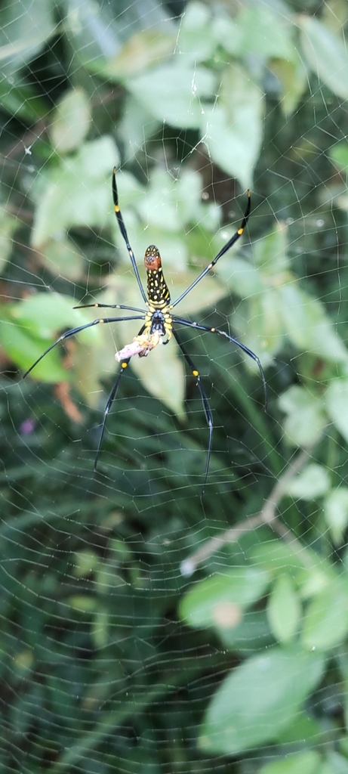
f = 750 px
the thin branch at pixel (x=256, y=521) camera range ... 0.397 meters
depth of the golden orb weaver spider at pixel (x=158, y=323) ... 0.410 meters
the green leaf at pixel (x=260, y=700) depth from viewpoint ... 0.359 meters
